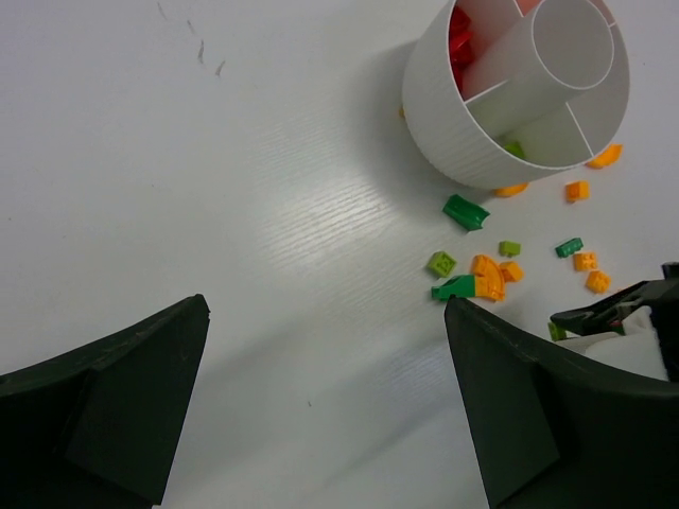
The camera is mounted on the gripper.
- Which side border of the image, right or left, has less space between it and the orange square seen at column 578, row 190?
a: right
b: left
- a
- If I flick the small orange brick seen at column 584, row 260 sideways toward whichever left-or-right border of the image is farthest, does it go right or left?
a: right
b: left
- b
